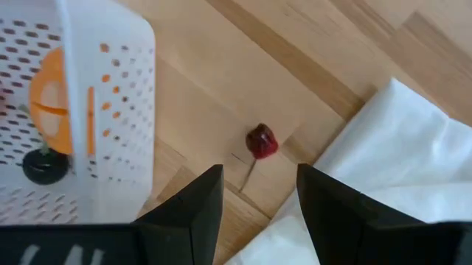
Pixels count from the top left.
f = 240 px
### Would the gripper still be short of the dark-red cherry at pixel (261,142) after advancing 0.06 metres in the direction it points?
No

